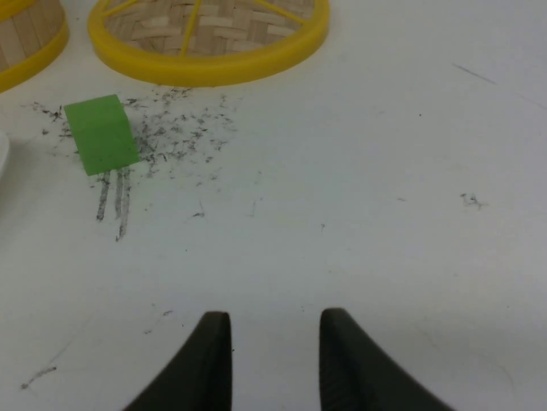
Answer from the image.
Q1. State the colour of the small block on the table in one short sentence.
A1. The block is green.

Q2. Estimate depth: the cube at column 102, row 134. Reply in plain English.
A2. Along the camera's viewing axis, the cube at column 102, row 134 is 32.2 centimetres out.

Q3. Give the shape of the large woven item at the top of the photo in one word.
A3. Round

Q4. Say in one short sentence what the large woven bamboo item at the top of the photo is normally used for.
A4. It is normally used for steaming food.

